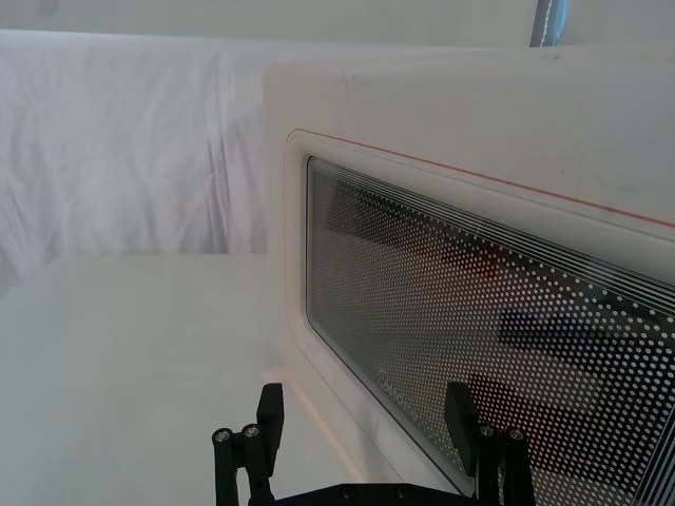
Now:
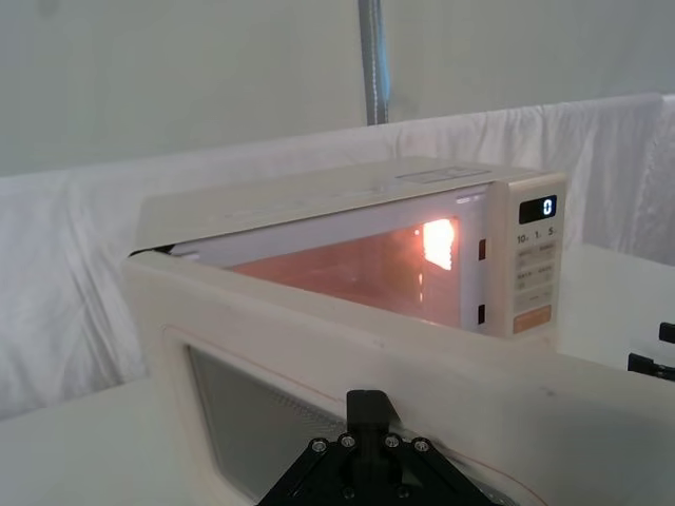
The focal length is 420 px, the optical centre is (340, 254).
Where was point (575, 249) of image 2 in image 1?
out of view
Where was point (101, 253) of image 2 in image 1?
[236, 127]
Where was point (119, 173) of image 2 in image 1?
[268, 50]
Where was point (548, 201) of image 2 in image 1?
out of view
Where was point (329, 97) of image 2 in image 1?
[491, 25]
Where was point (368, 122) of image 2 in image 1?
hidden
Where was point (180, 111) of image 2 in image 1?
[334, 17]
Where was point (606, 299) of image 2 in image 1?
out of view
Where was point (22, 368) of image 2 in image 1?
[152, 220]
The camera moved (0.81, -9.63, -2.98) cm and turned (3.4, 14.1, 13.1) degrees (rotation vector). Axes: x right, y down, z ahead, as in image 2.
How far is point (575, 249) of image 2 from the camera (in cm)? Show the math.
Same point in image 1: out of view, so can't triangulate
Estimated depth ~ 90.7 cm
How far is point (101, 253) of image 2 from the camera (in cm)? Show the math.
Same point in image 1: (236, 127)
Lens distortion: small
Corrected for the turn = (236, 127) rotated by (-3.4, -14.1, -13.1) degrees = (93, 183)
Shift in y = 183 - 253 = -70 px
Pixels from centre = 183 - 254 = -71 px
Depth = (focal length * move down - pixels from centre * move ahead) / shift = (420 * (-9.63) - (-71) * (-2.98)) / (-70) = (-4044.6 - 211.58) / (-70) = -4256.18 / (-70) = 60.8 cm
